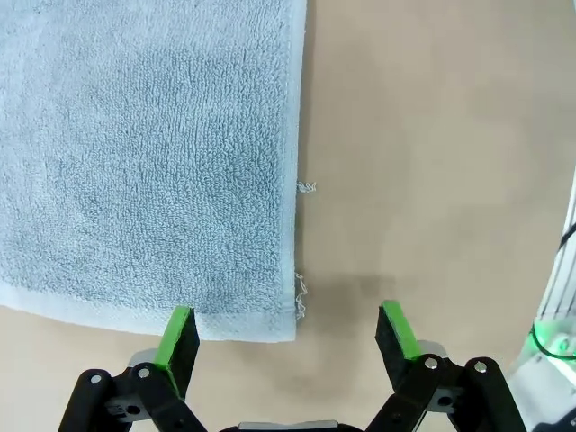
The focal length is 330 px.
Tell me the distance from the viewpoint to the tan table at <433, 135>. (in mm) ~131 millimeters.
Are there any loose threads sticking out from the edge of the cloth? Yes, a few loose threads stick out from its right edge.
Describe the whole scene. A light blue terry towel lies on a plain tan surface, filling the upper left of the view. Two black gripper fingers with bright green pads reach in from the bottom. At the right edge is part of a whitish object with a green glow and a dark cable.
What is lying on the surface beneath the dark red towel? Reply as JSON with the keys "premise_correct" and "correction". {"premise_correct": false, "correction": "The towel is light blue, not dark red, and nothing can be seen beneath it except the tan surface it lies on."}
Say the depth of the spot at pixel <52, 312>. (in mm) ~165 millimeters.
